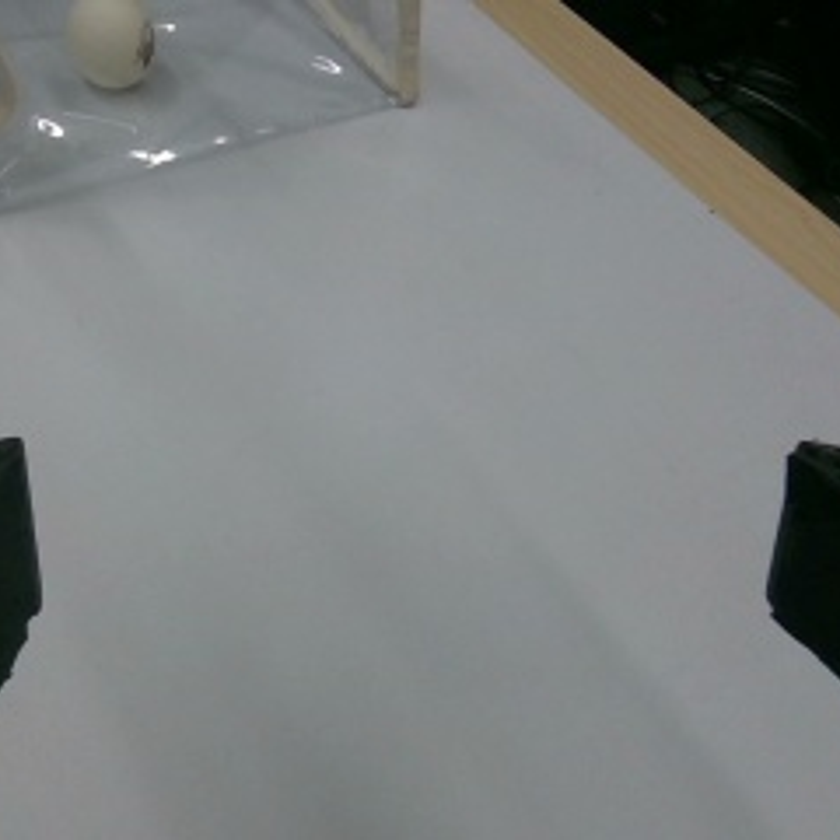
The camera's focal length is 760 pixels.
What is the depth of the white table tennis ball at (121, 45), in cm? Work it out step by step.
True span ~ 3.7 cm
Edge pixels: (68, 45), (152, 45)
Apparent span = 152 - 68 = 84 px
Distance from the camera = focal length * true span / apparent span = 760 * 3.7 / 84 = 33.5 cm
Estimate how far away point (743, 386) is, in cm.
30.8
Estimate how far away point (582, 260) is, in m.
0.34
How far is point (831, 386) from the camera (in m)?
0.32
